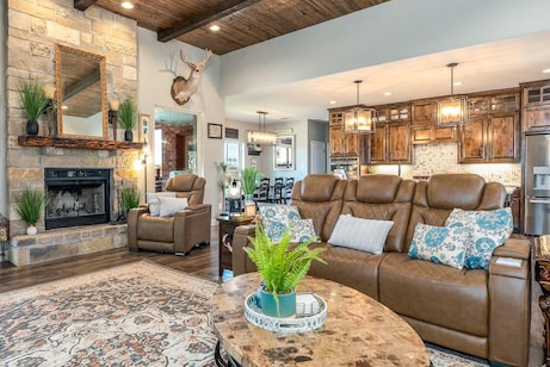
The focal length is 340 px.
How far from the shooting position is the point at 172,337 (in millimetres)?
2341

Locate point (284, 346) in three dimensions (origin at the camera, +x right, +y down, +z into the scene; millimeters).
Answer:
(30, 643, 1368)

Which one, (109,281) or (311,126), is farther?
(311,126)

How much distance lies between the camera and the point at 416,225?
9.60 ft

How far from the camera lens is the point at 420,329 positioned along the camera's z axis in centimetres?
245

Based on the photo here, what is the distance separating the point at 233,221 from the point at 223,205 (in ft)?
12.5

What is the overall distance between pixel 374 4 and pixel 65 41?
4.45 metres

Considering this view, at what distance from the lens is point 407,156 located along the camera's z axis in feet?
26.0

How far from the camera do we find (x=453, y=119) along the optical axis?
4.86m

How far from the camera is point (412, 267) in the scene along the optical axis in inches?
100

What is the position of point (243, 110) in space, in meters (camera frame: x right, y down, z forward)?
(-0.86, -1.95, 8.88)

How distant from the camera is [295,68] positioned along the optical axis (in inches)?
231

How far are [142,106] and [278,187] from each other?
17.3ft

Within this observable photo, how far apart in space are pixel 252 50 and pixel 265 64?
0.46 meters

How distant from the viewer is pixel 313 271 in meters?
2.92

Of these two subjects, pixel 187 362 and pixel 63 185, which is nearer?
pixel 187 362

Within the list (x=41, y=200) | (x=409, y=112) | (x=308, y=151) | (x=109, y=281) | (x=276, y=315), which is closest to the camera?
(x=276, y=315)

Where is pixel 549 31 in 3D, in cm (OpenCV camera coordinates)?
(292, -165, 398)

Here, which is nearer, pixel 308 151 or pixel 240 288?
pixel 240 288

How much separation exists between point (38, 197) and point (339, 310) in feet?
14.3

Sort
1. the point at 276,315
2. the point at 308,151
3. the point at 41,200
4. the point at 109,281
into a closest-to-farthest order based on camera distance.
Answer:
1. the point at 276,315
2. the point at 109,281
3. the point at 41,200
4. the point at 308,151

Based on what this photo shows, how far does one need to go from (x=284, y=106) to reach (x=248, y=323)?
24.1 feet

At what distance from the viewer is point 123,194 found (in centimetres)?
522
